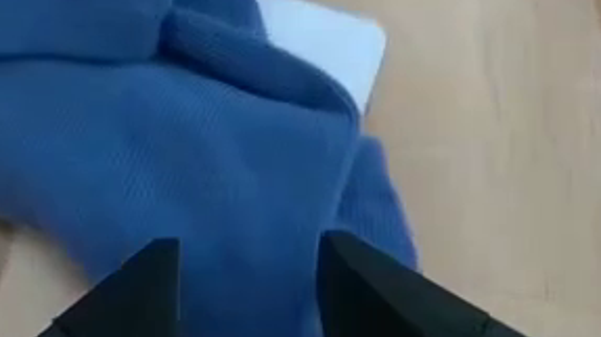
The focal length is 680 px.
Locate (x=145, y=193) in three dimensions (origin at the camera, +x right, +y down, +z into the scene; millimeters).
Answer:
(-27, 4, 116)

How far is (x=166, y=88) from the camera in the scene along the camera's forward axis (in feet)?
0.407

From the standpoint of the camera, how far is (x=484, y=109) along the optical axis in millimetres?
167

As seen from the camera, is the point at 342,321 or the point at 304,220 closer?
the point at 342,321

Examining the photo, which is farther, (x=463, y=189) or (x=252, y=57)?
(x=463, y=189)

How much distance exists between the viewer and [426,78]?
168mm

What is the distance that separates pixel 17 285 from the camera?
0.410 feet

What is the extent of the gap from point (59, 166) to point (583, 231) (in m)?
0.110

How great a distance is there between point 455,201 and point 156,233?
2.72 inches

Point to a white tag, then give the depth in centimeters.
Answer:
(325, 40), 16.2 centimeters

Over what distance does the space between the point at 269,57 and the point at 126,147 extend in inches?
1.32

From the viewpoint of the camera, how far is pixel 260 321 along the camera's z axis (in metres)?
0.113

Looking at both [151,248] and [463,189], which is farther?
[463,189]

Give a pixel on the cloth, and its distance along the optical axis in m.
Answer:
[126, 82], 0.123 m

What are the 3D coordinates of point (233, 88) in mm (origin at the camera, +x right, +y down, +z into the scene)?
(-13, -15, 131)

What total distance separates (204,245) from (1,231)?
4.6 centimetres

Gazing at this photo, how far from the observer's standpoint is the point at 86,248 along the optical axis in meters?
0.115

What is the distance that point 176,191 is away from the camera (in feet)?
0.384

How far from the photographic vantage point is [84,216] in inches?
4.51
